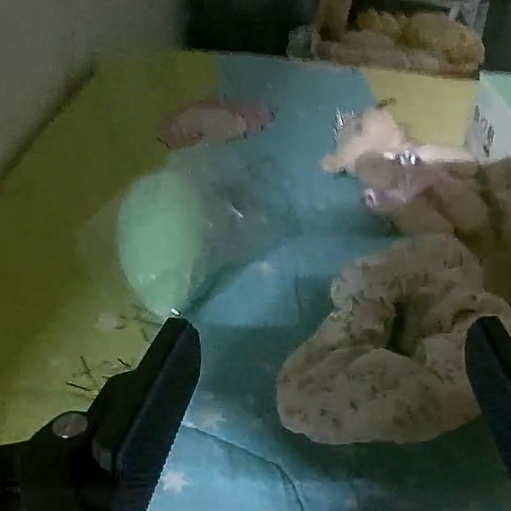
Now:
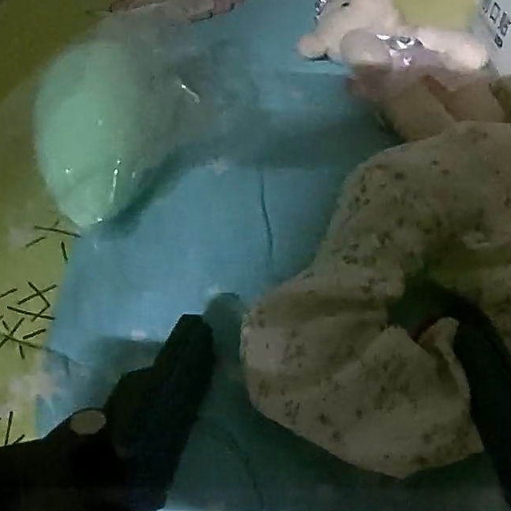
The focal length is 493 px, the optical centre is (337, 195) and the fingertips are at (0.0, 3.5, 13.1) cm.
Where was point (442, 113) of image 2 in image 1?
[439, 218]
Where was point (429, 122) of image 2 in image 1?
[428, 225]
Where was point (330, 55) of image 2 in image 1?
[348, 171]
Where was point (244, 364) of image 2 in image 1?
[277, 406]
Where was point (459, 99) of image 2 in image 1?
[453, 206]
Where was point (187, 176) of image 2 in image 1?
[240, 274]
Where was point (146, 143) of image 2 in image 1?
[208, 250]
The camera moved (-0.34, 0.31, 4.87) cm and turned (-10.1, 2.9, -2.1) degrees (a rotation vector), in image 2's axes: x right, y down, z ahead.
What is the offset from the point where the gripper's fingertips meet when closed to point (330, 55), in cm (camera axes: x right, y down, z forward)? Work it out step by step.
Same point in image 1: (348, 171)
Lens distortion: too large to triangulate
Depth by eye ~ 21.5 cm
Right of the camera ~ -0.3 cm
Down from the camera ~ -6.3 cm
Offset = (right, down, depth) - fingertips = (-0.3, -6.3, 21.5) - (0.0, 3.5, 13.1) = (-0.3, -9.8, 8.4) cm
Between the fingers? no
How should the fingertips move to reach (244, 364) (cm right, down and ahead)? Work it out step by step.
Same point in image 1: (277, 406)
Lens distortion: too large to triangulate
Depth by eye ~ 11.1 cm
Right of the camera ~ -2.2 cm
Down from the camera ~ 4.0 cm
Offset = (right, down, depth) - fingertips = (-2.2, 4.0, 11.1) - (0.0, 3.5, 13.1) = (-2.2, 0.5, -2.0) cm
Between the fingers? maybe
